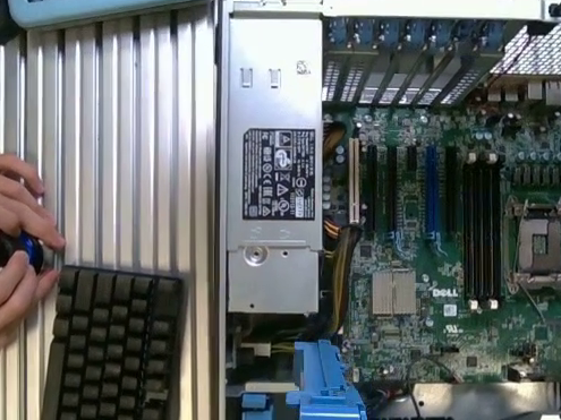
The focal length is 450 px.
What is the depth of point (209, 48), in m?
0.481
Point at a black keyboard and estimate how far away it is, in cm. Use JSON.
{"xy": [115, 349], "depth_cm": 44.1}
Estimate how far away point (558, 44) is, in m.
0.364
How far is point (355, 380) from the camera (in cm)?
45.9
